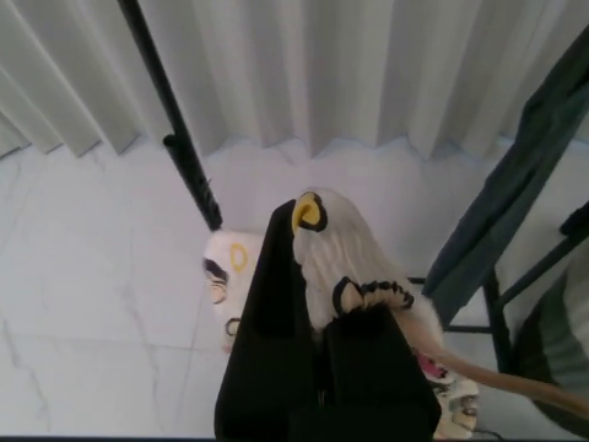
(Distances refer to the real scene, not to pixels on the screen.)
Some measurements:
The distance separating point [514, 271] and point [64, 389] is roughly 1.41 meters.
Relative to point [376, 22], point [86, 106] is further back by 0.25 meters.
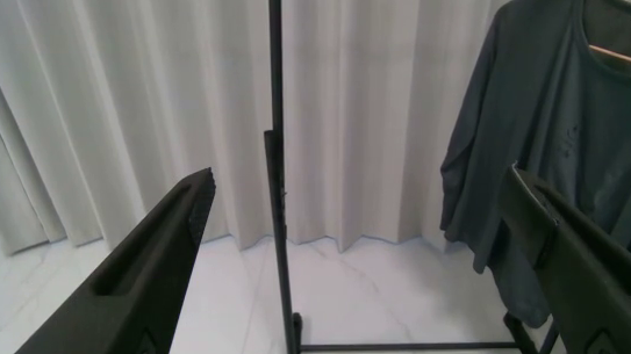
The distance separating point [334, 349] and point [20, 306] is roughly 1.11 meters.
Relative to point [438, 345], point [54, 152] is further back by 0.28 meters.
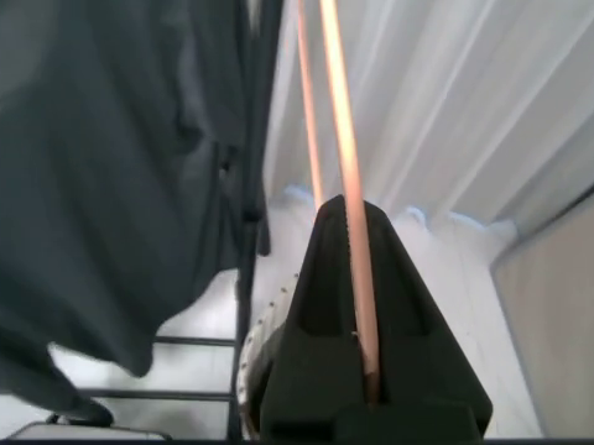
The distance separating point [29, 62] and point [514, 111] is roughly 1.06 meters.
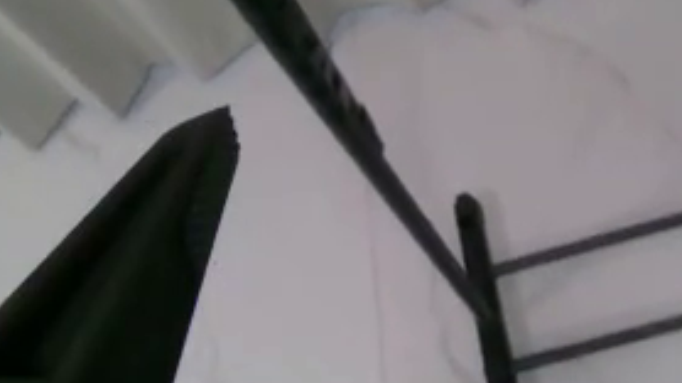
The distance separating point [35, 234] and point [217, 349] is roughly 0.46 meters.
